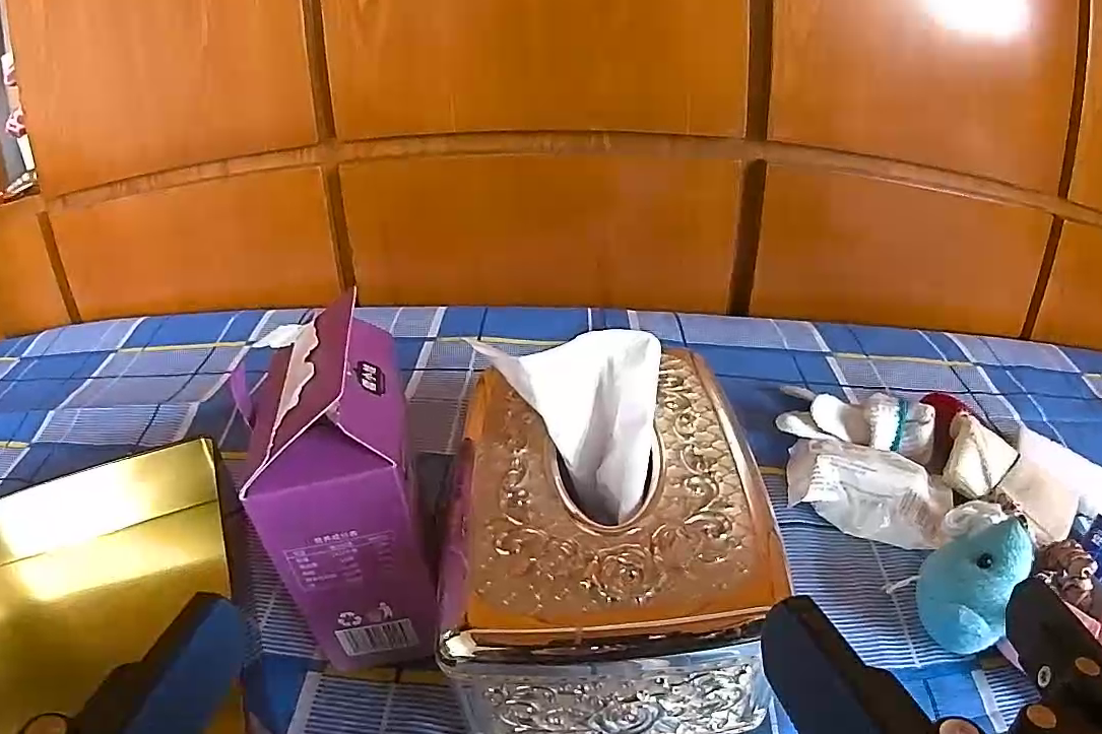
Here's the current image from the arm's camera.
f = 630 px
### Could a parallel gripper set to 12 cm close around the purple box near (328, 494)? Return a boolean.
true

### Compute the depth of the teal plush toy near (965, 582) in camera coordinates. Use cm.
23.1 cm

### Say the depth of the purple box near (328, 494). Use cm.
21.3 cm

